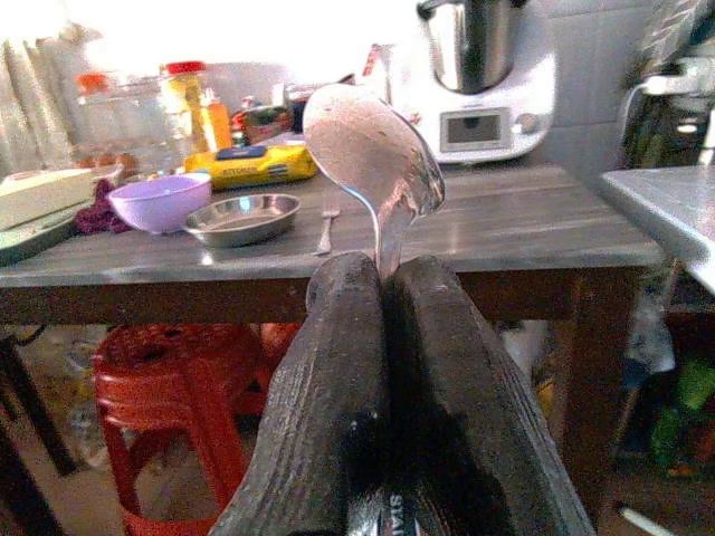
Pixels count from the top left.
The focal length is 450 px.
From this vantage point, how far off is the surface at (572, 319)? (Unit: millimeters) 467 millimeters
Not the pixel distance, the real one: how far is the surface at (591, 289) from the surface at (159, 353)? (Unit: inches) 29.3 inches
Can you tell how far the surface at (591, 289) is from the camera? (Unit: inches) 17.5 inches
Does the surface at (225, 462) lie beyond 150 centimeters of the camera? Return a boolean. false
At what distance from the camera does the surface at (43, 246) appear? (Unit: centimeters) 67.4 centimeters
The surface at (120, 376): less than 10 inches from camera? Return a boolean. false
